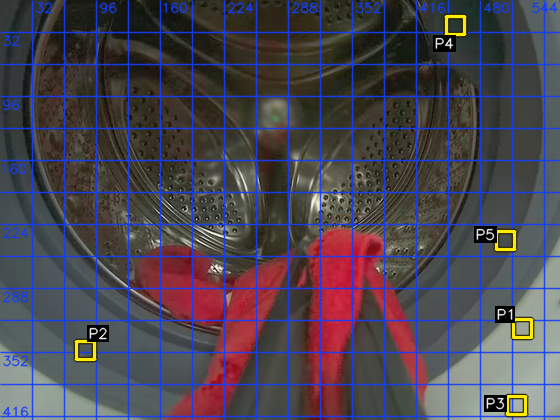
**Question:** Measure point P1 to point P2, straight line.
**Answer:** Roughly 275 mm.

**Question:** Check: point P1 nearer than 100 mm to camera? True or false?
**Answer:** False.

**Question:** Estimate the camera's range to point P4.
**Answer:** Roughly 169 mm.

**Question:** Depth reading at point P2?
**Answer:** Roughly 195 mm.

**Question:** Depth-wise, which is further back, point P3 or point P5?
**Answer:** Point P3.

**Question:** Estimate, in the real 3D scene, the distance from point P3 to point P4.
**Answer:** Roughly 262 mm.

